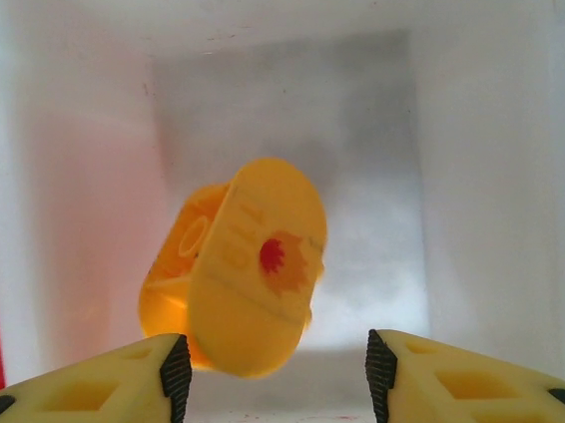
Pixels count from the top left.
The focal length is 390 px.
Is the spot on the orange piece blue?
No, it's red.
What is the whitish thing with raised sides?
It is an open bin with a flat bottom.
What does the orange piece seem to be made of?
Plastic.
Can you tell if the rounded orange lego at (236, 273) is more than 200mm away from the camera? (yes/no)
No
